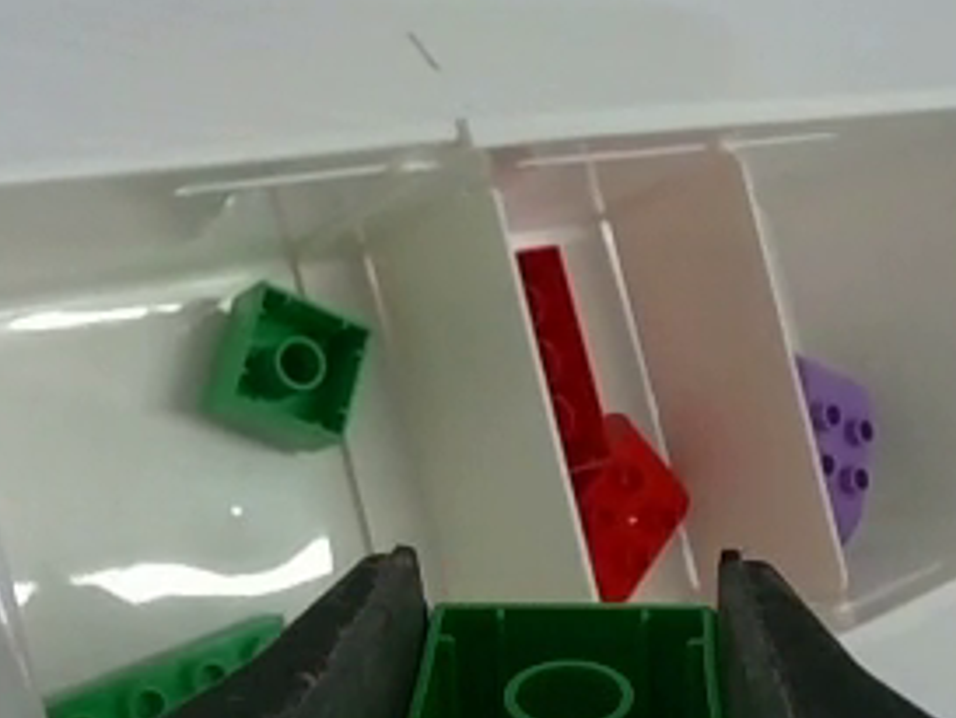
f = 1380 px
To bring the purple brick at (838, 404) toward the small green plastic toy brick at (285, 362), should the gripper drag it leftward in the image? yes
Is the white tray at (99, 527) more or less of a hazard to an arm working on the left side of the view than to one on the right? more
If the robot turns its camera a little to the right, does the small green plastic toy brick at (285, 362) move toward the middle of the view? no
